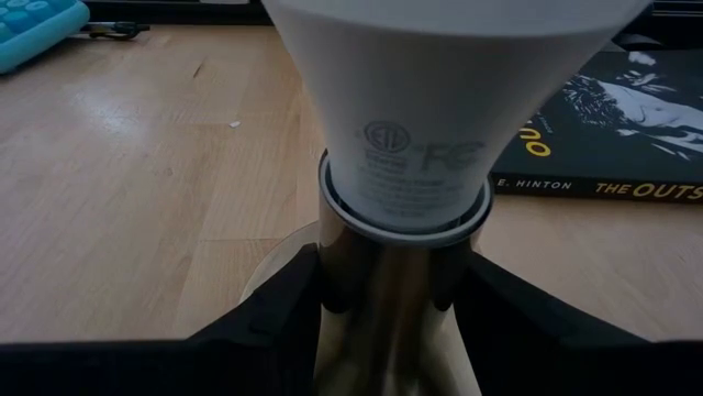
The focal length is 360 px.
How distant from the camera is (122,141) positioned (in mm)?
210

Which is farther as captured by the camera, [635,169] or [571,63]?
[635,169]

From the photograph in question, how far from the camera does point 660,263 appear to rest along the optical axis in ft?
0.526

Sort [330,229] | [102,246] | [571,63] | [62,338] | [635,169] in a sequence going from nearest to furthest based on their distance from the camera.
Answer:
[571,63], [330,229], [62,338], [102,246], [635,169]

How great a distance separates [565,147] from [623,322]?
0.102 meters

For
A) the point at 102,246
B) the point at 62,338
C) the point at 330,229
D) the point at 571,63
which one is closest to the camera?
the point at 571,63

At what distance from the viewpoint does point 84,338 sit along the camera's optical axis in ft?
0.415

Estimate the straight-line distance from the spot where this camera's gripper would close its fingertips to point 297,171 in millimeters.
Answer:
104

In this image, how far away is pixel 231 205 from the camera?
0.571ft

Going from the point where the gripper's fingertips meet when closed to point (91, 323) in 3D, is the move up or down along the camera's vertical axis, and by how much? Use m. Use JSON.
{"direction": "down", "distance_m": 0.027}

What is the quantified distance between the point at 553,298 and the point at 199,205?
0.155 metres

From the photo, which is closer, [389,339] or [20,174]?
[389,339]

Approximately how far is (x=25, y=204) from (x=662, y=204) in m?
0.328

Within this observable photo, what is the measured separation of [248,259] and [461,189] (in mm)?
111

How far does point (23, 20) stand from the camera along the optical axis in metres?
0.275

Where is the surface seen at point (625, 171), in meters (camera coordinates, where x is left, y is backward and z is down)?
(-0.146, -0.189, -0.015)

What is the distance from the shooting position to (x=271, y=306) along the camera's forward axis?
68 mm

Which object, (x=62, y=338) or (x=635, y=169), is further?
(x=635, y=169)

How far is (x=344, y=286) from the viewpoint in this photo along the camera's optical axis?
8.7cm

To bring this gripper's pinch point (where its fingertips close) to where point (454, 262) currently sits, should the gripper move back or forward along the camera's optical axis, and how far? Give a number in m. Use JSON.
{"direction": "back", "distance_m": 0.030}

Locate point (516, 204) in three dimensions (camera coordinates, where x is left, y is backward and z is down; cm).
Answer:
(-8.6, -18.7, 0.3)

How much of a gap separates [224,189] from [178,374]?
155 mm

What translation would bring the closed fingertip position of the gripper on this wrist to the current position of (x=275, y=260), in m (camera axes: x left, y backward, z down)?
(0.042, -0.035, 0.006)

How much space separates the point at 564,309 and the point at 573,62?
1.80 inches

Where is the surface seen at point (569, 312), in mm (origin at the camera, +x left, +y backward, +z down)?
(-41, -66, 21)

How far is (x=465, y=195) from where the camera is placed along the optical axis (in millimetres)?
70

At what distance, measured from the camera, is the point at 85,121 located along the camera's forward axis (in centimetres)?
22.4
